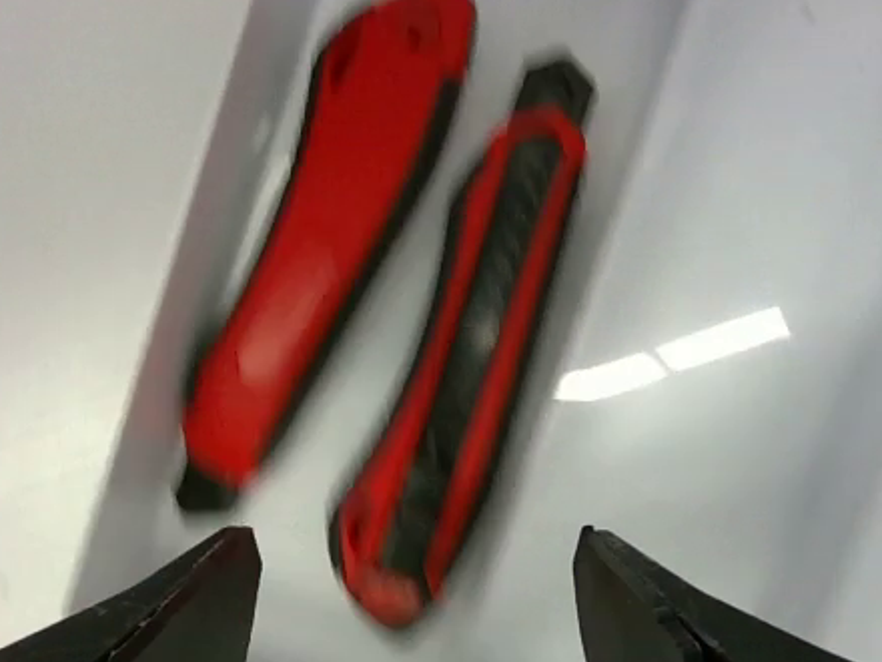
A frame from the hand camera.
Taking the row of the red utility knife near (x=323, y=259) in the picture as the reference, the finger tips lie below it.
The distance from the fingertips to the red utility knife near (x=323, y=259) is 88 mm.
